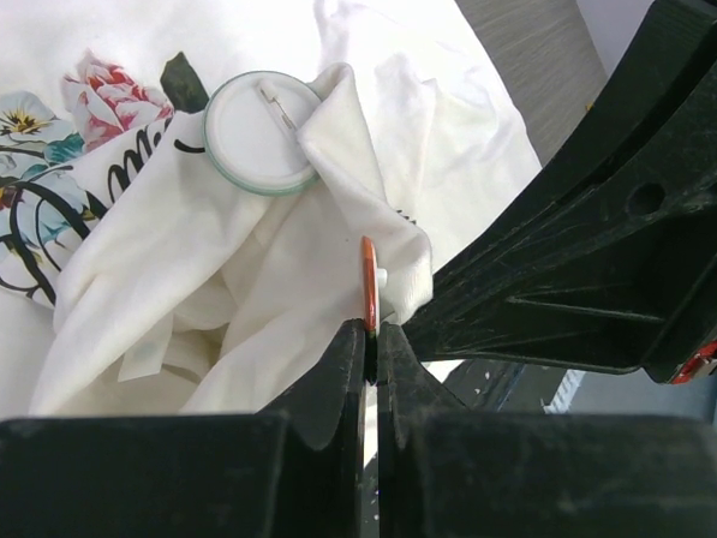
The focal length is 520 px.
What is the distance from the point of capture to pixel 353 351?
0.117 m

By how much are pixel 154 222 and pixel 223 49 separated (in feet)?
0.502

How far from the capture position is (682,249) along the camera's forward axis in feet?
0.459

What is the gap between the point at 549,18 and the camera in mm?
561

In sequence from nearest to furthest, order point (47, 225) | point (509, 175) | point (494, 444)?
point (494, 444) < point (47, 225) < point (509, 175)

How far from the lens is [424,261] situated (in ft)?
0.484

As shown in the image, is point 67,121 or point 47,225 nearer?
point 47,225

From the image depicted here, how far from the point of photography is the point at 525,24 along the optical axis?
1.716 feet

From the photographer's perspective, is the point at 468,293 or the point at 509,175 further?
the point at 509,175

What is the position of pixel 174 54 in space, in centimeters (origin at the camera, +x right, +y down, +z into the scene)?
(-9.5, -11.1, 27.2)

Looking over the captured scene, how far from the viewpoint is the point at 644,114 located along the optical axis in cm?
13.1

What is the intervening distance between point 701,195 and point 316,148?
0.108 metres

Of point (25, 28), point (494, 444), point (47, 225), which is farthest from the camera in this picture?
point (25, 28)

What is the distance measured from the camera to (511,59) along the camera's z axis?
49.2cm

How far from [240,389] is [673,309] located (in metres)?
0.130

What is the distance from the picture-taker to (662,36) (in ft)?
0.422

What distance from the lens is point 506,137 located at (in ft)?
1.489

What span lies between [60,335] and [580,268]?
6.45 inches

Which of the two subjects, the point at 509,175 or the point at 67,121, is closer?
the point at 67,121

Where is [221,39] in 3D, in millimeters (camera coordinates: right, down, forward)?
(-76, -129, 292)

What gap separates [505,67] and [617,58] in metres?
0.246

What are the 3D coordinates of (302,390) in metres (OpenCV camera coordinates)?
(-0.010, 0.022, 0.094)

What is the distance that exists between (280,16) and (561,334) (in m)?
0.263
